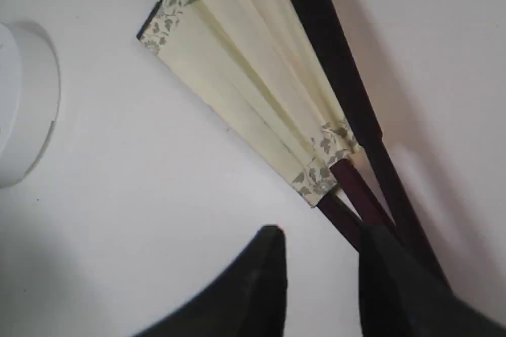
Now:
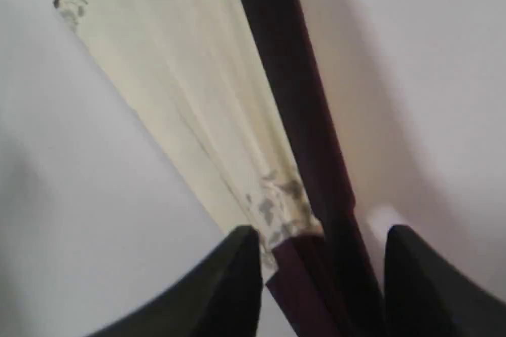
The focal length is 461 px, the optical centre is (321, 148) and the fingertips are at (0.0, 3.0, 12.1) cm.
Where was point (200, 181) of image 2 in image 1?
[265, 146]
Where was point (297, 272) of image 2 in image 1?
[349, 180]
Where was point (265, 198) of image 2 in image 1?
[324, 138]
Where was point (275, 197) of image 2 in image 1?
[330, 137]
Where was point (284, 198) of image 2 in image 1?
[336, 137]
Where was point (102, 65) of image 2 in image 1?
[182, 76]
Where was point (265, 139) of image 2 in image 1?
[323, 101]
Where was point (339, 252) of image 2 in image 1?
[378, 166]
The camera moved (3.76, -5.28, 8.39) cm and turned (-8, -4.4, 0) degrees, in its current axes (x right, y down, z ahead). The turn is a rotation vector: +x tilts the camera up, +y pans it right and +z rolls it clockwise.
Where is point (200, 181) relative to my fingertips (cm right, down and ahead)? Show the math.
Match in image 1: (265, 146)
Lens distortion: small
With the camera's turn undone = (265, 146) rotated by (8, 4.4, 0) degrees = (300, 81)
Shift in x = 300 - 200 = 100 px
Pixels from centre = 300 - 321 = -21 px
Depth = (focal length * move right - pixels from centre * move ahead) / shift = (461 * 3.76 - (-21) * 8.39) / 100 = (1733.36 - (-176.19)) / 100 = 1909.55 / 100 = 19.1 cm
Right of the camera = (x - centre x) * depth / focal length = (200 - 321) * 19.1 / 461 = -5.0 cm
Down from the camera = (y - centre y) * depth / focal length = (181 - 148) * 19.1 / 461 = 1.4 cm
Offset = (right, down, depth) - fingertips = (-5.0, 1.4, 19.1) - (0.0, 3.0, 12.1) = (-5.0, -1.6, 7.0) cm
Between the fingers? no
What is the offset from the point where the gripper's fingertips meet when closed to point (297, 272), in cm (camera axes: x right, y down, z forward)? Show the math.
Match in image 1: (349, 180)
Lens distortion: small
With the camera's turn undone = (349, 180) rotated by (8, 4.4, 0) degrees = (385, 115)
Shift in y = 115 - 272 = -157 px
Pixels from centre = 115 - 148 = -33 px
Depth = (focal length * move down - pixels from centre * move ahead) / shift = (461 * (-5.28) - (-33) * 8.39) / (-157) = (-2434.08 - (-276.87)) / (-157) = -2157.21 / (-157) = 13.7 cm
Right of the camera = (x - centre x) * depth / focal length = (297 - 321) * 13.7 / 461 = -0.7 cm
Down from the camera = (y - centre y) * depth / focal length = (272 - 148) * 13.7 / 461 = 3.7 cm
Offset = (right, down, depth) - fingertips = (-0.7, 3.7, 13.7) - (0.0, 3.0, 12.1) = (-0.7, 0.7, 1.6) cm
Between the fingers? maybe
